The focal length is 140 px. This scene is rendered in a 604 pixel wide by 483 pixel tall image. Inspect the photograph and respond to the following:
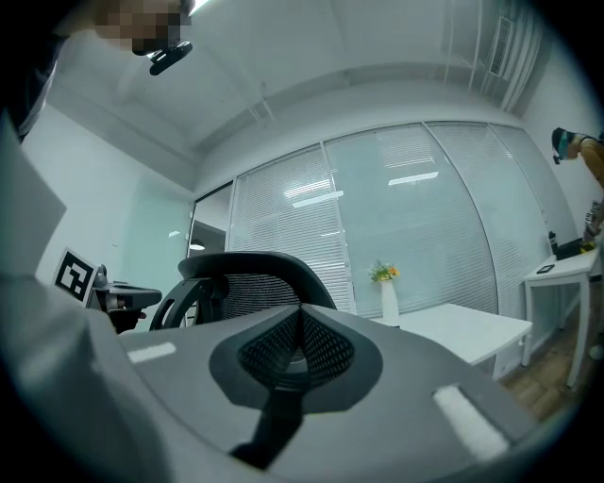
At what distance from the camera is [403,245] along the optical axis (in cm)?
79.5

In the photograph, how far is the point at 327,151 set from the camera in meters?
1.202

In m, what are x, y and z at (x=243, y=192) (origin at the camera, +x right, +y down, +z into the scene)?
(-0.665, -0.502, 1.476)

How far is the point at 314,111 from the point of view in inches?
55.87

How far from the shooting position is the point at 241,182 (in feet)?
5.053

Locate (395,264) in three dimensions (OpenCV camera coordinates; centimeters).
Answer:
(57.8, 16.5, 78.9)

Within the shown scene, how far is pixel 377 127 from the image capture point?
1.057m

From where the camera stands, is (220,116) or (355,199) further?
(220,116)

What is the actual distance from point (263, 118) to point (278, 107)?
280 millimetres

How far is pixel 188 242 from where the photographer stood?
166.0 cm

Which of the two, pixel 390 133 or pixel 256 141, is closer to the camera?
pixel 390 133

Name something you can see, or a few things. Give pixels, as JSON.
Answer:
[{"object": "backrest", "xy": [250, 269]}]

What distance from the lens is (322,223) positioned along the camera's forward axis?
104.2cm

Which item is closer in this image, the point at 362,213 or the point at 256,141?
the point at 362,213

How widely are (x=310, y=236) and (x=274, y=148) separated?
116.2 centimetres

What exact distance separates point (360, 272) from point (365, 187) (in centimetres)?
62.0

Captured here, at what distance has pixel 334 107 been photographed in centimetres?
133.3

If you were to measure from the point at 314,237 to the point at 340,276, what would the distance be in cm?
33.4
